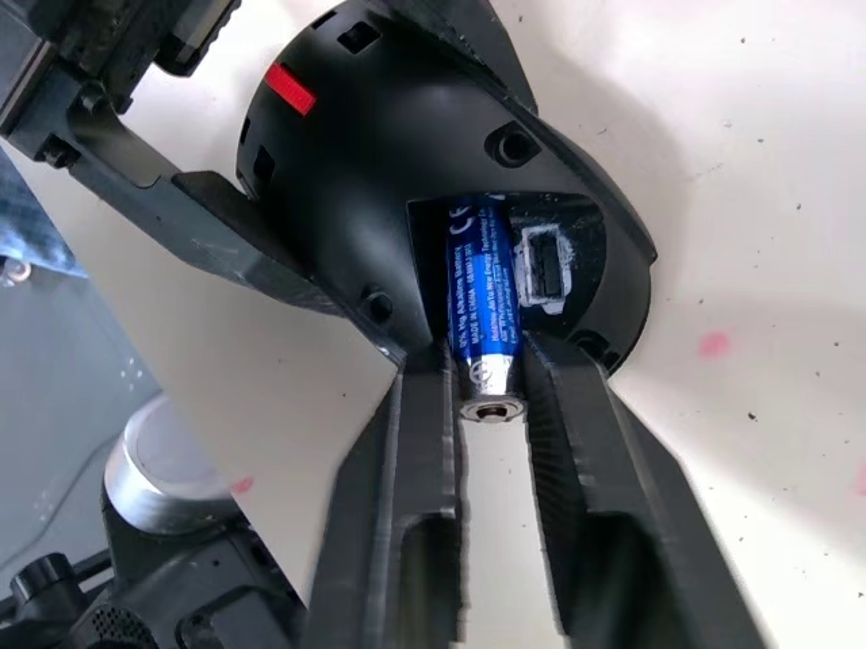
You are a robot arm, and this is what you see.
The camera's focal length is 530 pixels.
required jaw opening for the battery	1.3cm
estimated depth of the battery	9.8cm
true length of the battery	4.4cm
